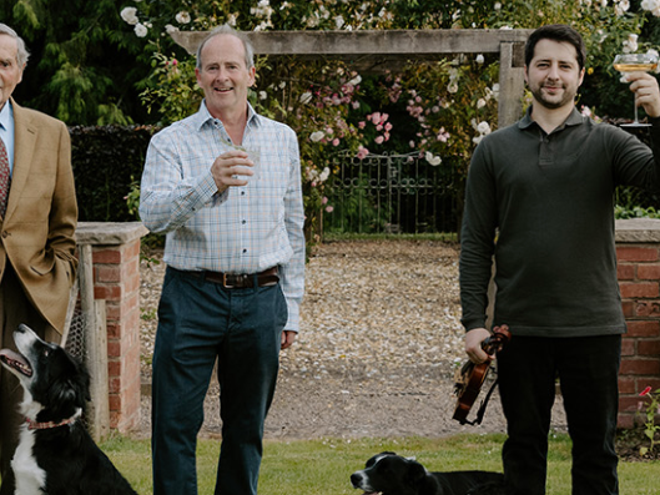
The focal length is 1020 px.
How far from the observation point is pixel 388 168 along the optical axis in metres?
16.3

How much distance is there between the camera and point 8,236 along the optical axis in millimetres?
3660

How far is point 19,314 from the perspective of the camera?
149 inches

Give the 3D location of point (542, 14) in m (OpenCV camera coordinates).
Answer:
(1.70, -1.87, 8.20)

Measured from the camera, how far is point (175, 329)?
3.61 meters

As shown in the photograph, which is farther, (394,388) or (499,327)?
(394,388)

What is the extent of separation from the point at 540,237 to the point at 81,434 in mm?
1719

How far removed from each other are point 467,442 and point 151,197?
3058 millimetres

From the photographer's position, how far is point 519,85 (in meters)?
7.34

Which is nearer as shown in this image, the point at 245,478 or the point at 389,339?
the point at 245,478

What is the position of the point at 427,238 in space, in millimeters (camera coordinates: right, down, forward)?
(1496, -133, 15676)

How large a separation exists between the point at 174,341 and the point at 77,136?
32.2ft

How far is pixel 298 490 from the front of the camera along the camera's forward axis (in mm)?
4874

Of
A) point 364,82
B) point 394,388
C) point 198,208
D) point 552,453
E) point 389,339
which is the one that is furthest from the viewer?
point 364,82

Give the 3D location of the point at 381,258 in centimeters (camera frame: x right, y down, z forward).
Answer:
(66, 15, 1321)

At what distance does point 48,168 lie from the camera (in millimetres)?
3807

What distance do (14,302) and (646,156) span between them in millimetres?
2271

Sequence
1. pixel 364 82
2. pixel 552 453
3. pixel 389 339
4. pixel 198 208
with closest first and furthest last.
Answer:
pixel 198 208
pixel 552 453
pixel 389 339
pixel 364 82

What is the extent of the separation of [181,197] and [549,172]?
1.23 m

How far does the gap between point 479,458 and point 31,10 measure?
46.5ft

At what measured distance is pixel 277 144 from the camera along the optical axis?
3.76 m

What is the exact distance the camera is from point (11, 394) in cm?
376

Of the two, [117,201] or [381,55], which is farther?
[117,201]
